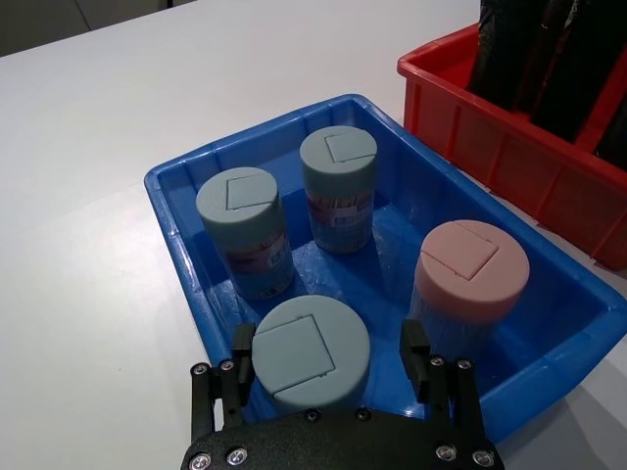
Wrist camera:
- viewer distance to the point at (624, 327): 16.6 centimeters
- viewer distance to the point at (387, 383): 22.5 centimeters
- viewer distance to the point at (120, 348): 26.4 centimeters
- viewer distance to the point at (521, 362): 22.5 centimeters
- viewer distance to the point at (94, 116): 45.8 centimeters
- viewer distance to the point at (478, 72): 28.9 centimeters
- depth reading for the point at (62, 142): 43.1 centimeters
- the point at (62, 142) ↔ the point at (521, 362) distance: 49.1 centimeters
